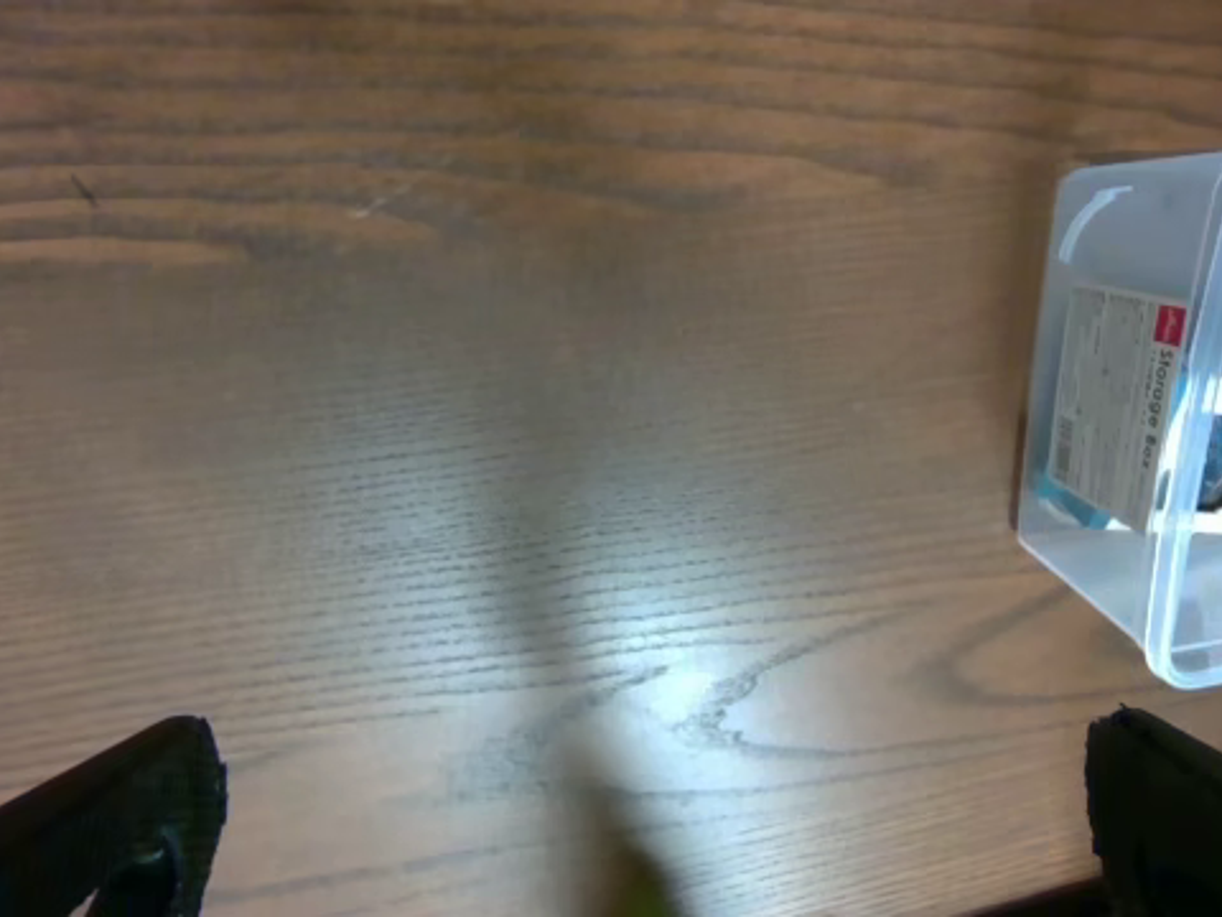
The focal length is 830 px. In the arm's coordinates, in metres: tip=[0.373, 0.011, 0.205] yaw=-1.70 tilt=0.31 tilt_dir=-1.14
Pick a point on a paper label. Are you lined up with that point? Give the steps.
Paper label: at (1126, 327)
Where the gripper would land: (526, 384)
Gap right in the picture ≈ 0.202 m
Gap up in the picture ≈ 0.024 m
Picture right, in the arm's axes = (cos(yaw), sin(yaw)) = (cos(-1.70), sin(-1.70)) = (-0.129, -0.992)
Picture up, in the arm's axes = (-sin(yaw), cos(yaw)) = (0.992, -0.129)
Move = gap right · picture right + gap up · picture up = 0.202 · (-0.129, -0.992) + 0.024 · (0.992, -0.129) = (-0.002, -0.203) m
Target = tip + move = (0.373, 0.011) + (-0.002, -0.203) = (0.371, -0.192) m
Distance to move = √((-0.002)² + (-0.203)²) = 0.203 m
Lined up (within 0.02 m)? 0.203 ≥ 0.02, so no
